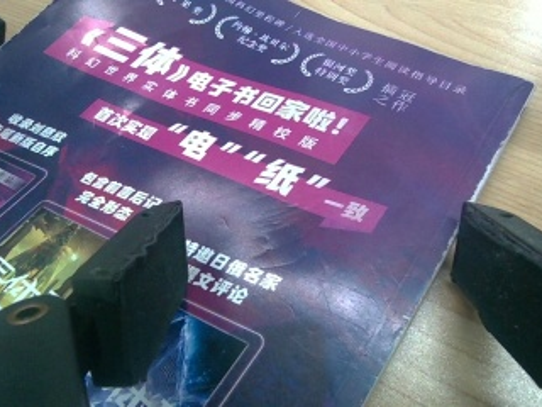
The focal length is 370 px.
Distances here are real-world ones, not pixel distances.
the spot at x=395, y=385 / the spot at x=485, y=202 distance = 0.061m
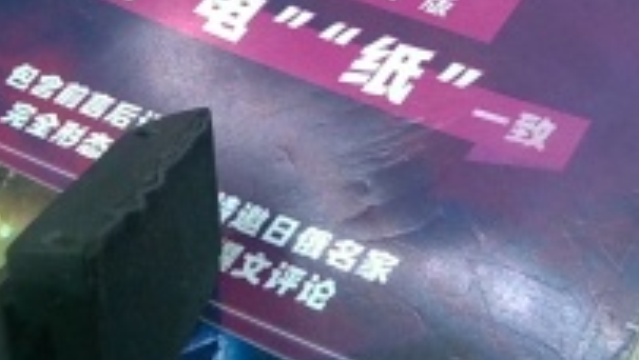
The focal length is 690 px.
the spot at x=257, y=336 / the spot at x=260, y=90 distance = 0.041m
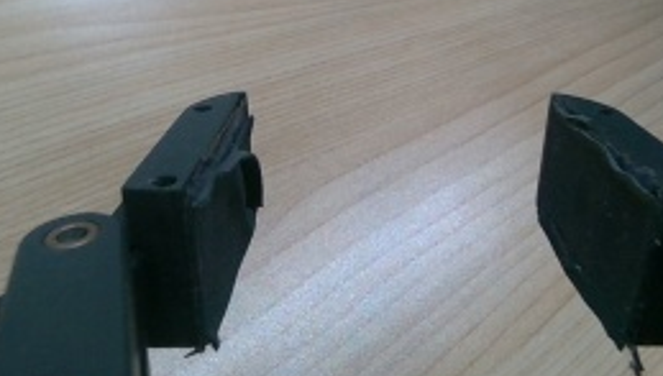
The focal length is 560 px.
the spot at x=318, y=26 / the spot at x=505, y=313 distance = 0.137m
